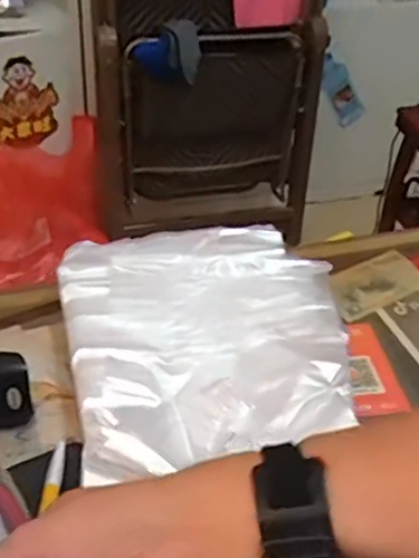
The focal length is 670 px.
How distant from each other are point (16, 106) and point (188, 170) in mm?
523

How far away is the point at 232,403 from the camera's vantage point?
1.814ft

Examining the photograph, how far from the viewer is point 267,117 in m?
1.962

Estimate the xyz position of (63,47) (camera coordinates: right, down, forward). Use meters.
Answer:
(-0.395, -0.621, 1.872)

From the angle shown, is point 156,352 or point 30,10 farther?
point 30,10

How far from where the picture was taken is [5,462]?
53.0cm

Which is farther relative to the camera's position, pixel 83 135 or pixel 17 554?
pixel 83 135

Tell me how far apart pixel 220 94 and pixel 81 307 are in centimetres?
131.4

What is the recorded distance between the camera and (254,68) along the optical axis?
5.959 feet

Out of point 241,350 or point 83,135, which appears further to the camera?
point 83,135

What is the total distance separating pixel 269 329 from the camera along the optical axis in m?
0.619

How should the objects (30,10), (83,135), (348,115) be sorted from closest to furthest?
(30,10) → (83,135) → (348,115)

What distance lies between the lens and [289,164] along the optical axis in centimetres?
212.0

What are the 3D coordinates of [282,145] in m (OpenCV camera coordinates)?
(0.220, -0.398, 2.060)

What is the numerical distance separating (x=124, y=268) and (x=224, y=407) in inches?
7.18

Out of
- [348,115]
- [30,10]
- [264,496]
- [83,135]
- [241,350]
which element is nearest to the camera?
[264,496]

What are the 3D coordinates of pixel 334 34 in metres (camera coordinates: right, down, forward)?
(0.381, -0.739, 2.110)

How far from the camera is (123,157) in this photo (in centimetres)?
199.6

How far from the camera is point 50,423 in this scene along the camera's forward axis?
56.4 cm

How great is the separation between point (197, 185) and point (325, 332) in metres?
1.526

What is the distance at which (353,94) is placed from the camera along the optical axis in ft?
7.416

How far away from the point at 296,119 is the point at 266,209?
12.45 inches

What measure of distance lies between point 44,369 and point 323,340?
0.259 meters
